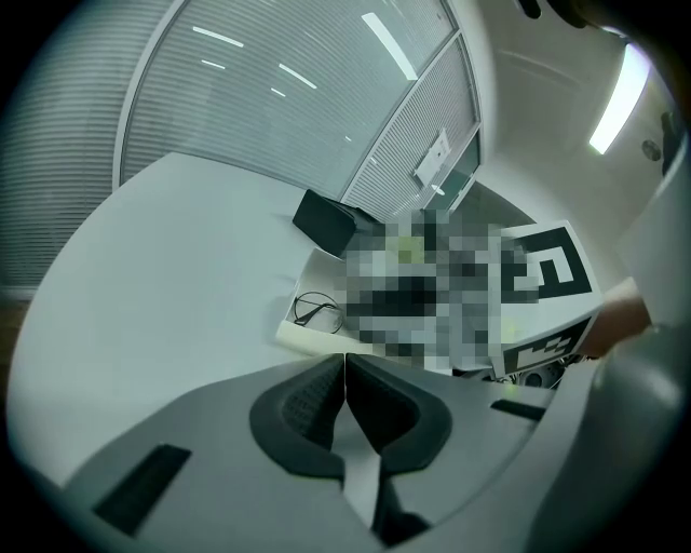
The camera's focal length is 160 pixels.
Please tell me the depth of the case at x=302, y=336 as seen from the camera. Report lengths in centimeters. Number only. 12.5
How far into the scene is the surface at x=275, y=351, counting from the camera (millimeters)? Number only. 123
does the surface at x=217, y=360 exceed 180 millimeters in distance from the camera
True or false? False
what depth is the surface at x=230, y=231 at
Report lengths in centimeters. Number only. 20.6
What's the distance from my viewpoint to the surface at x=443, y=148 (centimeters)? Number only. 113.9
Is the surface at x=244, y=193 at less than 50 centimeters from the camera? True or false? True
